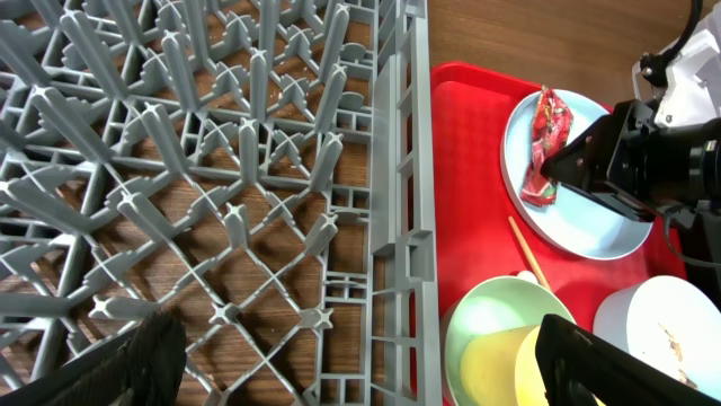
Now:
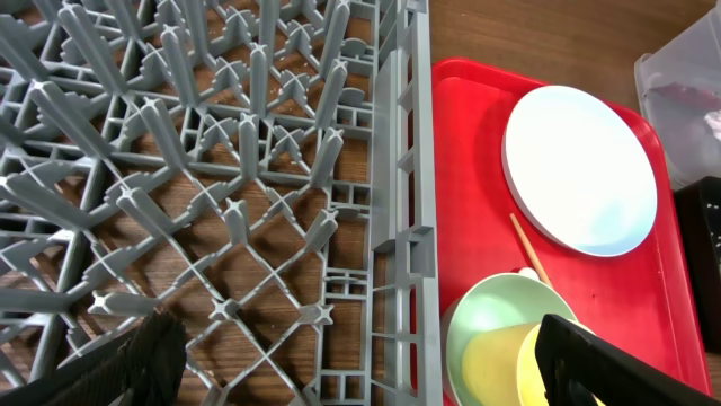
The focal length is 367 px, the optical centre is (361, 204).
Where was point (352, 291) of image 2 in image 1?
[351, 295]
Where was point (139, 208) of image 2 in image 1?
[139, 212]
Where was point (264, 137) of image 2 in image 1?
[264, 141]
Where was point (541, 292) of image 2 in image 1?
[539, 295]
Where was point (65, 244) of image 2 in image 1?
[66, 248]
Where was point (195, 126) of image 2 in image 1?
[195, 131]
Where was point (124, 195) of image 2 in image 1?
[125, 200]
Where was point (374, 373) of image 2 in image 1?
[374, 377]
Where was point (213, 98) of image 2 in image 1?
[213, 103]
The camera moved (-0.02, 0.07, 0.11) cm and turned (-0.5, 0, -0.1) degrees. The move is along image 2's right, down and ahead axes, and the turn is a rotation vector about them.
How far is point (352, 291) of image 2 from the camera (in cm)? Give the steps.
Same point in image 1: (351, 295)
Lens distortion: small
With the camera's turn undone = (351, 295) rotated by (0.5, 0, 0.1) degrees = (351, 292)
Disparity in x = 351 - 352 = -1 px, too small to triangulate
Depth: about 28.4 cm
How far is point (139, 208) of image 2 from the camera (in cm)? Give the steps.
Same point in image 1: (139, 212)
Lens distortion: small
With the camera's turn undone = (139, 212) rotated by (0.5, 0, 0.1) degrees = (139, 208)
Disparity in x = 139 - 139 = 0 px, too small to triangulate
Depth: about 18.9 cm
